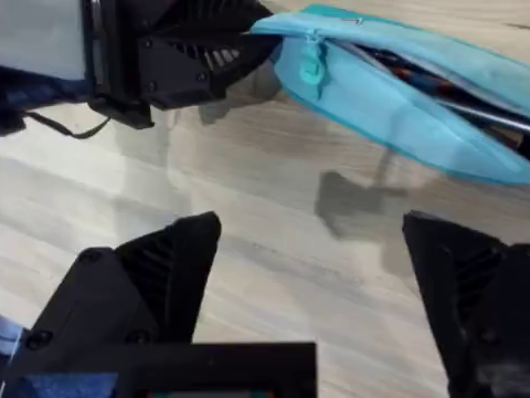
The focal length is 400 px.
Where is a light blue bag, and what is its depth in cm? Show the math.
Location: (338, 83)
Edges: (397, 150), (438, 34)
Span in pixels = sqrt((438 - 397)^2 + (150 - 34)^2) = 123 px
Physical span: about 8.4 cm
Distance = focal length * physical span / span in pixels = 400 * 8.4 / 123 = 27.3 cm
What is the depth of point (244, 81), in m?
0.371
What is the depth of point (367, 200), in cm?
34.7
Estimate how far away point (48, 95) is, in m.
0.268
